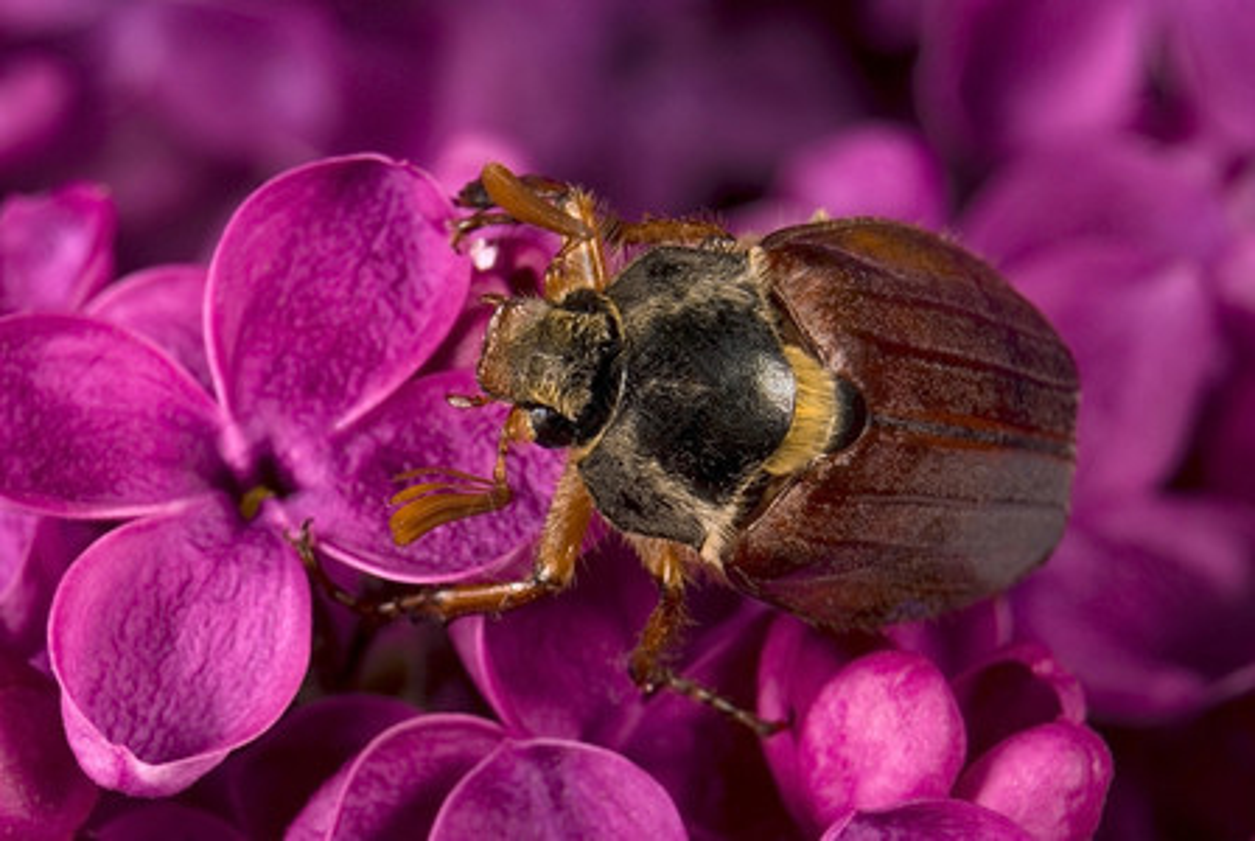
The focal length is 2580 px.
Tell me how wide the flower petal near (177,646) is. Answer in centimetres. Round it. About 1 centimetre.
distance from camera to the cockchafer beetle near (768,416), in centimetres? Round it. About 10 centimetres.
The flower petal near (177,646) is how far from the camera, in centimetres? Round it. About 9 centimetres.
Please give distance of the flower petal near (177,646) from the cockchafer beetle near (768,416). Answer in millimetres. About 26 millimetres.
